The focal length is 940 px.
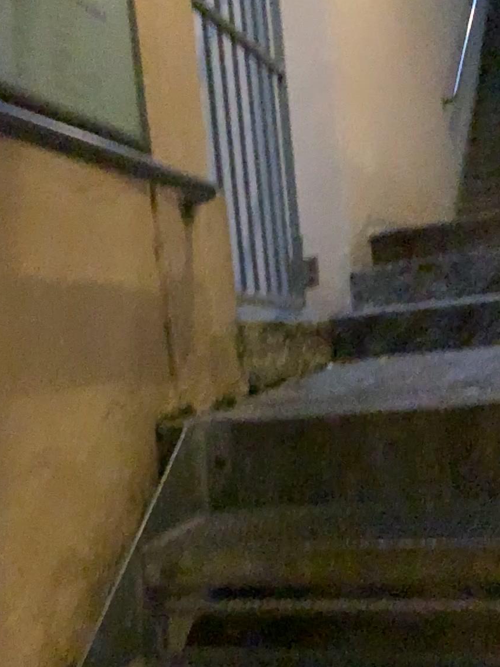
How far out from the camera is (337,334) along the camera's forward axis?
10.3ft

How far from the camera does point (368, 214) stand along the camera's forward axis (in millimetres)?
3969

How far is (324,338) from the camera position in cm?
300

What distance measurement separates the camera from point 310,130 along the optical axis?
3.66 m

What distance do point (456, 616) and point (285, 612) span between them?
10.0 inches

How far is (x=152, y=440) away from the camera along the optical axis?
1.86m

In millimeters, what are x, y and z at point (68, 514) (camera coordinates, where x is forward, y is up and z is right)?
(1485, -291, -291)

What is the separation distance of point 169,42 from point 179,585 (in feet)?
3.94

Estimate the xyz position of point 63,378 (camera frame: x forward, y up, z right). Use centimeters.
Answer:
(152, -7, -30)

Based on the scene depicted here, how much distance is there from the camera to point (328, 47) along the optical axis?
12.4 ft

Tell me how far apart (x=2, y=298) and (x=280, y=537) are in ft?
1.88

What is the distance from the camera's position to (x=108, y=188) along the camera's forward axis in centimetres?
176

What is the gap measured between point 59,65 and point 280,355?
49.0 inches

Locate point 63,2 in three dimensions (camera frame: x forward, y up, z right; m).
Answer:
(1.66, 0.57, -0.32)

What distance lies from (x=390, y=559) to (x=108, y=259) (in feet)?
2.51

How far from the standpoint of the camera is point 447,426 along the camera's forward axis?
1769 millimetres

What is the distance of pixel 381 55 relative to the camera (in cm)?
462
